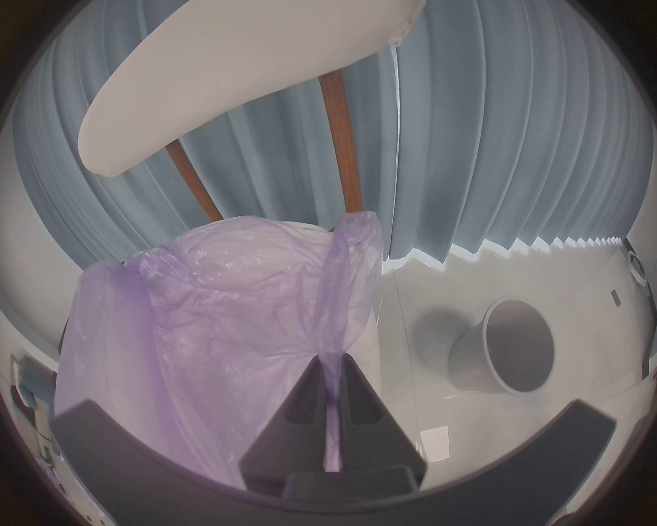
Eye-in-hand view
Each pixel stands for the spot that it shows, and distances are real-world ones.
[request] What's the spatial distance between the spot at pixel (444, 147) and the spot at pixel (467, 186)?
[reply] 4.9 inches.
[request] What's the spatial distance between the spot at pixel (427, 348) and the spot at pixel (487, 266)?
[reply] 18.5 inches.
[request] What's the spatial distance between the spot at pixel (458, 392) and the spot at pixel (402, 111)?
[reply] 29.0 inches.
